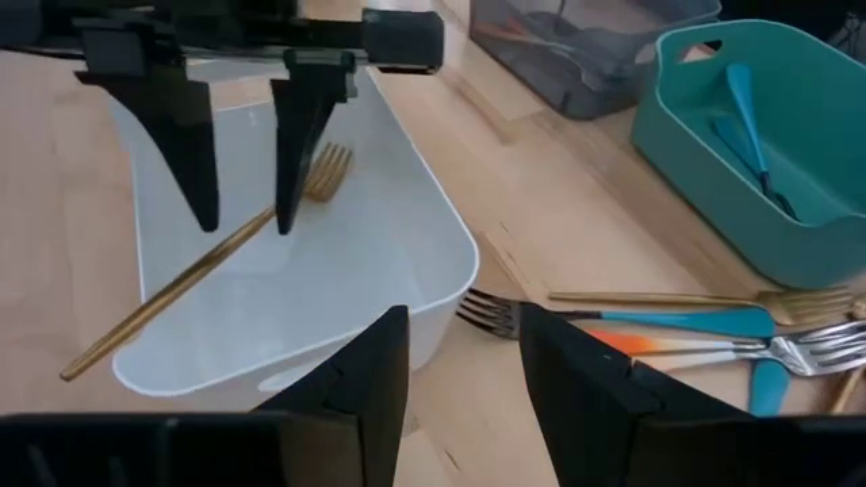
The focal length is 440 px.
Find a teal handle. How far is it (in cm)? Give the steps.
Location: (771, 378)
Endpoints: (750, 386), (785, 391)
Apparent size = sqrt((785 - 750)^2 + (391 - 386)^2) = 35 px
Physical size ≈ 1.9 cm
Depth = focal length * physical size / apparent size = 440 * 1.9 / 35 = 23.9 cm
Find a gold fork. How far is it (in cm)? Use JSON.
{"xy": [332, 163], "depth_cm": 31.2}
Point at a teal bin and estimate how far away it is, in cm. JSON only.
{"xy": [807, 252], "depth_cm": 25.6}
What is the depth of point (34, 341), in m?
0.227
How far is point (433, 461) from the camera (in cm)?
20.6
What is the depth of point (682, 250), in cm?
30.0
